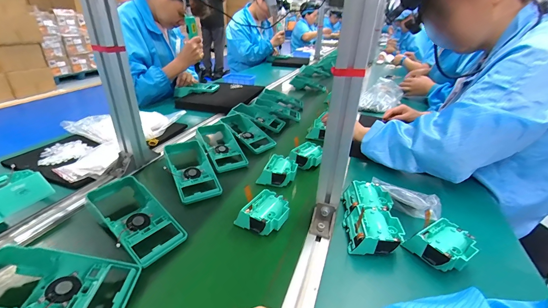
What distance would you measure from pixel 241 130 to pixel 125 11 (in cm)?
62.7

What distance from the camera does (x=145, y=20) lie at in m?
0.999

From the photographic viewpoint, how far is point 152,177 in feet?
2.057

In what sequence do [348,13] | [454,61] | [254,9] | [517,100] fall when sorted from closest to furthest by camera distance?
[348,13], [517,100], [454,61], [254,9]

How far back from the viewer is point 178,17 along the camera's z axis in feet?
3.376

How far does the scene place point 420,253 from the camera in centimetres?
39.0

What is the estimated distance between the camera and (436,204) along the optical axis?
0.497 m

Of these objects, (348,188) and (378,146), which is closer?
(348,188)

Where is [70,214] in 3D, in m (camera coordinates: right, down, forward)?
(-0.359, 0.106, 0.458)

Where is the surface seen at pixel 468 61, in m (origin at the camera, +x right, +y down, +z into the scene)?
(0.673, -0.321, 0.899)

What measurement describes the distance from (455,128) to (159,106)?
0.966 meters

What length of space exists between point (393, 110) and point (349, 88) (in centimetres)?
59.7

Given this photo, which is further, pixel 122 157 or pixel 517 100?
pixel 122 157

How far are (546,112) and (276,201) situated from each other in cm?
49.9

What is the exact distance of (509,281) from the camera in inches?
19.58

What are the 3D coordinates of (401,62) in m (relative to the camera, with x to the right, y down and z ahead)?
(0.889, -0.643, 1.822)

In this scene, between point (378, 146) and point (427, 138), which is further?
point (378, 146)

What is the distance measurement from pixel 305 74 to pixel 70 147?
4.344 feet

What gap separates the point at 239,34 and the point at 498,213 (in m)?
1.940

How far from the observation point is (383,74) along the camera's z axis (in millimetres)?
2069

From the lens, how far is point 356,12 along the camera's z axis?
1.040 ft

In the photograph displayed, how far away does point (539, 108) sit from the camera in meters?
0.459

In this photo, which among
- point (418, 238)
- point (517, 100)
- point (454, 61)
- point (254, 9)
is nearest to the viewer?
point (418, 238)
